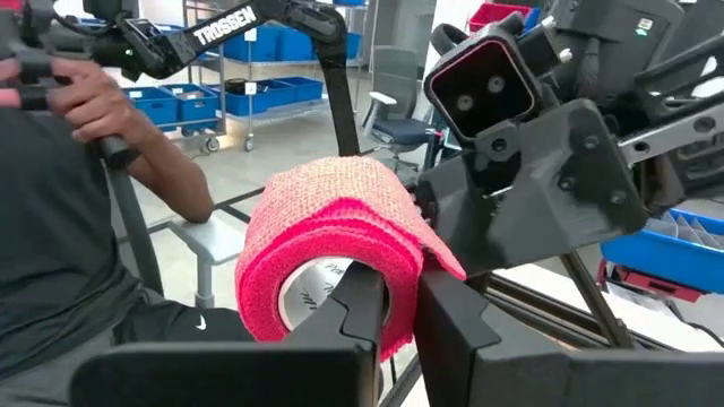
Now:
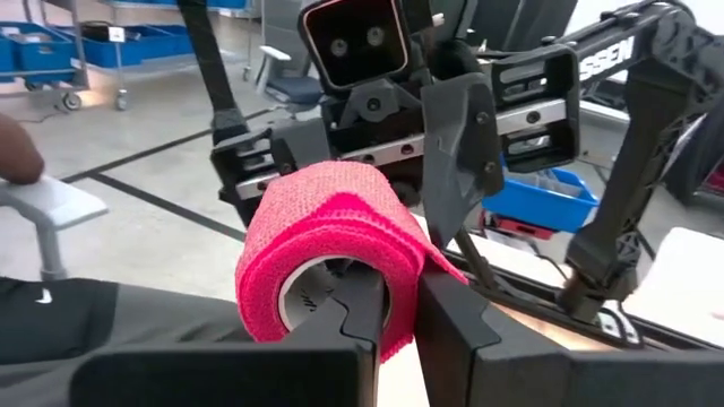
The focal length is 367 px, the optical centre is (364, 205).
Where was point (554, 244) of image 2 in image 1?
[706, 309]
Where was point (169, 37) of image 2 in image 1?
[290, 88]
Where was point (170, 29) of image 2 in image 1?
[291, 81]
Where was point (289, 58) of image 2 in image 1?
[395, 102]
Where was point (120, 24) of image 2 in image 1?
[253, 79]
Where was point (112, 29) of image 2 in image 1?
[248, 85]
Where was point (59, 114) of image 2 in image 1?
[202, 155]
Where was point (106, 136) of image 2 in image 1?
[235, 173]
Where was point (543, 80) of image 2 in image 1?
moved
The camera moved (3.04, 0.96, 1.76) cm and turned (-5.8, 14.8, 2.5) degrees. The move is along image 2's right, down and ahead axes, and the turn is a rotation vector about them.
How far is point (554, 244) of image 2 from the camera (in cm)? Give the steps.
In image 1: (706, 309)
Lens distortion: small
With the camera's turn undone = (706, 309) rotated by (5.8, -14.8, -2.5) degrees = (559, 245)
Disparity in x = 559 - 554 = 5 px, too small to triangulate
Estimated depth ≈ 215.5 cm
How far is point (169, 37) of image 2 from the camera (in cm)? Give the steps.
In image 1: (290, 88)
Lens distortion: small
With the camera's turn undone = (290, 88) rotated by (5.8, -14.8, -2.5) degrees = (171, 38)
Disparity in x = 171 - 169 = 2 px, too small to triangulate
Estimated depth ≈ 333.8 cm
